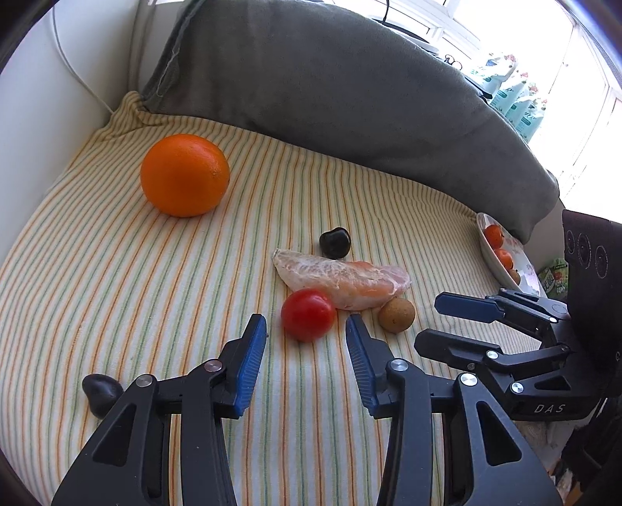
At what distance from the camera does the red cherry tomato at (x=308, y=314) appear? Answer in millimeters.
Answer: 128
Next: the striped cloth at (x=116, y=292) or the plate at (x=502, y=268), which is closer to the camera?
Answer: striped cloth
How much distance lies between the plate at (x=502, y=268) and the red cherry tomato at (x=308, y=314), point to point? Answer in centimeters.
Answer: 27.7
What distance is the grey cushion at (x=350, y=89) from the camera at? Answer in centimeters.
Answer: 21.9
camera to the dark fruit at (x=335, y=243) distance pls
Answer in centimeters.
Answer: 18.0
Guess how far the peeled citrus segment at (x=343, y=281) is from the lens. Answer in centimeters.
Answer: 14.6
